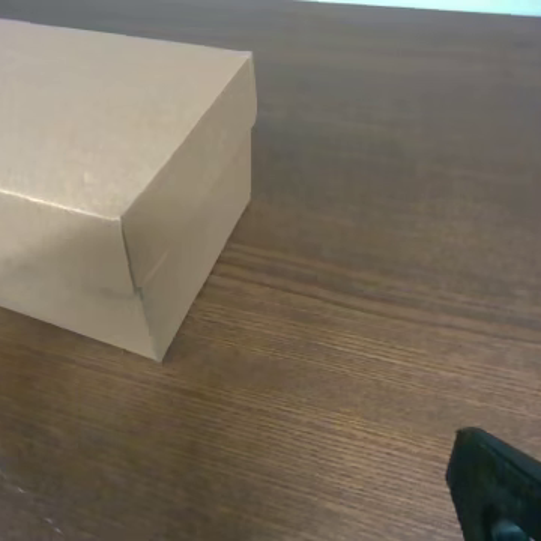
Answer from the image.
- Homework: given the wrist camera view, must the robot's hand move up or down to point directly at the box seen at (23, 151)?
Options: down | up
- up
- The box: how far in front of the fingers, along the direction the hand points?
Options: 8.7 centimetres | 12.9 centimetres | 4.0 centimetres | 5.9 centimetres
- 12.9 centimetres
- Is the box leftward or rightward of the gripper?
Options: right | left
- left
